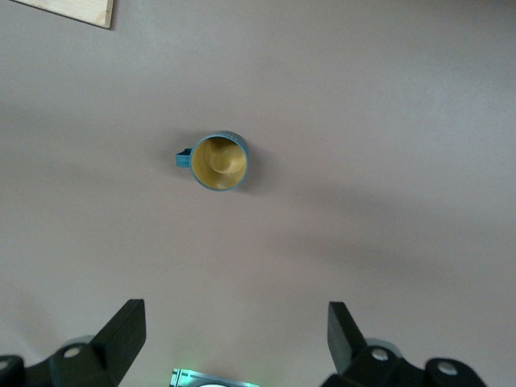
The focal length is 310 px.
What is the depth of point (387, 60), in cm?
48.4
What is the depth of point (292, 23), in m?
0.471
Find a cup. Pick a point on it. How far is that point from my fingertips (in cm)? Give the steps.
Where the fingertips would meet: pixel (239, 308), depth ≈ 16.4 cm
Cup: pixel (218, 161), depth ≈ 53.1 cm
Forward = object depth − fingertip depth = 53.1 − 16.4 = 36.7 cm
Right of the fingertips ≈ -6.0 cm
Down from the fingertips ≈ -11.6 cm
Total distance = √(forward² + right² + down²) = √(36.7² + (-6.0)² + (-11.6)²) = 39.0 cm
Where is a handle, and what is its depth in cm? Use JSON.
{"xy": [181, 157], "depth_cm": 44.9}
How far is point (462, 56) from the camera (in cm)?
48.2
